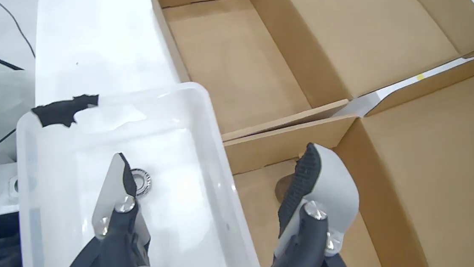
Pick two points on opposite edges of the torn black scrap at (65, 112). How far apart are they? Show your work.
True span ≈ 6.3 cm
Opposite edges: (38, 120), (96, 105)
Span in the image = √((96 − 38)² + (120 − 105)²) = 60 px
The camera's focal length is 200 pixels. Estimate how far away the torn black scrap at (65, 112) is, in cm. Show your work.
Depth = focal length × true span / span in the image = 200 × 6.3 / 60 = 21.0 cm
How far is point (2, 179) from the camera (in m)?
0.454
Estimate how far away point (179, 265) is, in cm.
25.3
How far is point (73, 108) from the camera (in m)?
0.205
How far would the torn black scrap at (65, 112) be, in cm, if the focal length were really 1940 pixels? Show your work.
Depth = focal length × true span / span in the image = 1940 × 6.3 / 60 = 203.7 cm
